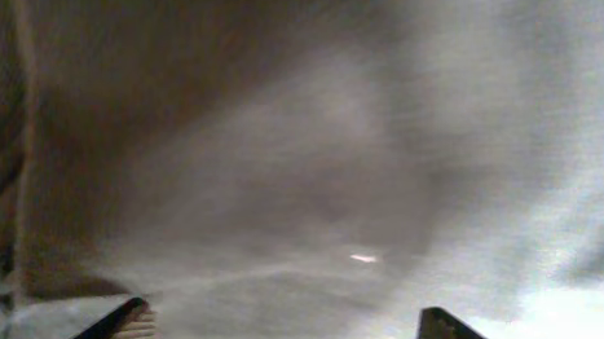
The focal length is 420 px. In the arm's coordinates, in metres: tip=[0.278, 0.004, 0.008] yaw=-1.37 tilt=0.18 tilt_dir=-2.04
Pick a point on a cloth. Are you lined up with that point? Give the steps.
Cloth: at (360, 131)
Going straight down, the gripper lands at: (274, 259)
Offset right in the picture ≈ 0.020 m
Offset up in the picture ≈ 0.037 m
Picture right, in the arm's axes = (cos(yaw), sin(yaw)) = (cos(-1.37), sin(-1.37)) = (0.199, -0.980)
Picture up, in the arm's axes = (-sin(yaw), cos(yaw)) = (0.980, 0.199)
Move = offset right × picture right + offset up × picture up = 0.020 × (0.199, -0.980) + 0.037 × (0.980, 0.199) = (0.040, -0.012) m
Goal = tip + move = (0.278, 0.004) + (0.040, -0.012) = (0.318, -0.008) m
Length of the move = √(0.040² + (-0.012)²) = 0.042 m
Lined up (within 0.02 m)? 0.042 ≥ 0.02, so no
